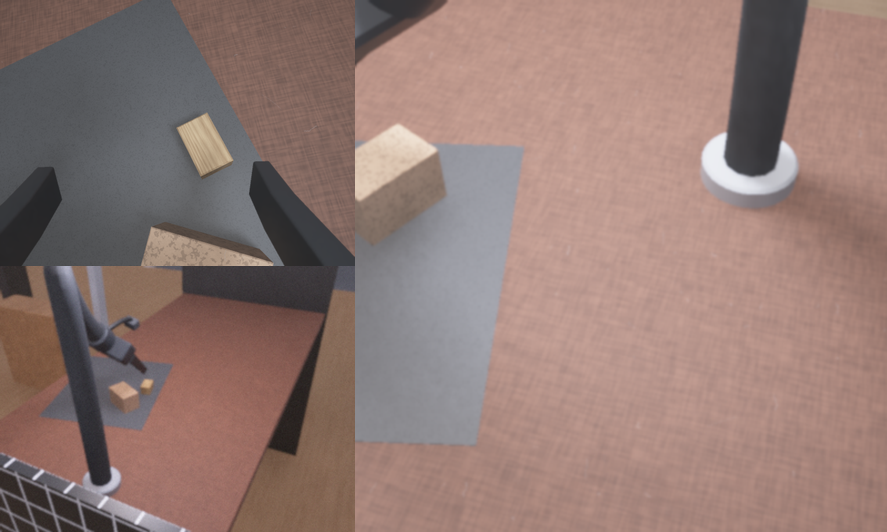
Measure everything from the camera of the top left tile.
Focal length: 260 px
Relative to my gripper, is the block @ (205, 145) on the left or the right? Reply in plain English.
The block @ (205, 145) is positioned to the gripper's right.
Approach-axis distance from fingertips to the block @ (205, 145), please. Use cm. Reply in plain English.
Along where the gripper points, the separation between its tips and the block @ (205, 145) is 8.2 cm.
